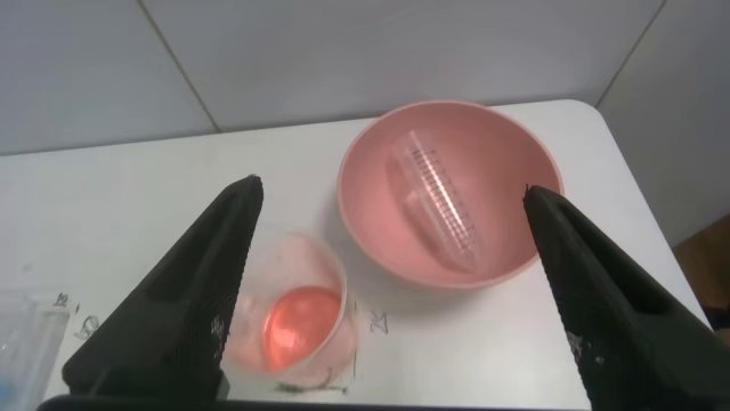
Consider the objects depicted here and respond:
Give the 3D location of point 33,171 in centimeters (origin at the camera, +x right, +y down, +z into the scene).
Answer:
(-34.6, -4.0, 38.6)

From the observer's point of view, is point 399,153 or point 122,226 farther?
point 122,226

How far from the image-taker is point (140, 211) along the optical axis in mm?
348

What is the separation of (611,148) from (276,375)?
1.153 ft

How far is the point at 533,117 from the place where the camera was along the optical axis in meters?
0.37

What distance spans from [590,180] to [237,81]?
32.9 cm

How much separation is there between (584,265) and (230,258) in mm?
87

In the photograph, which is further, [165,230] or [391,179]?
[165,230]

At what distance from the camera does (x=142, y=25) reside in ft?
0.93

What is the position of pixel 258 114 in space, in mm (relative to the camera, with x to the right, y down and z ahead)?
(-105, -96, 374)

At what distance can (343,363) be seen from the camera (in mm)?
267

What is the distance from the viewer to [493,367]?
25.8cm

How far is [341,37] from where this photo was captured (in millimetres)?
303

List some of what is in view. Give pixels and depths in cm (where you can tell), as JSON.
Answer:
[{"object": "pink bowl", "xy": [376, 228], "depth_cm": 28.8}, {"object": "clear empty tube", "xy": [439, 211]}]

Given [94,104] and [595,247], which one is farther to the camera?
[94,104]

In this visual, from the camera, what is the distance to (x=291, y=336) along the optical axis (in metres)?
0.28

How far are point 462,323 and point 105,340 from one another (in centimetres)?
24.7

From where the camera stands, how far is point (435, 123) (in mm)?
299
